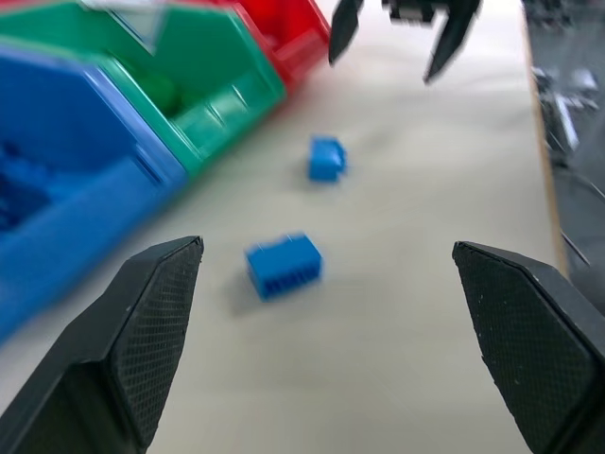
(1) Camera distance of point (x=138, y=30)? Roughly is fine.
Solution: ~292 millimetres
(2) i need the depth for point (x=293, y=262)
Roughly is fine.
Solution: ~178 millimetres
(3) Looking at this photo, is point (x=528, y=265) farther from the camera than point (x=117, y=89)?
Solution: no
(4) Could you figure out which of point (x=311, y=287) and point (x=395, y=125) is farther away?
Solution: point (x=395, y=125)
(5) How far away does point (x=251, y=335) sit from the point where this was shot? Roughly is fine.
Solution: ~167 millimetres
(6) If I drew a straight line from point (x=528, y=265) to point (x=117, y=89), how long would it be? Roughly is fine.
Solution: ~188 millimetres
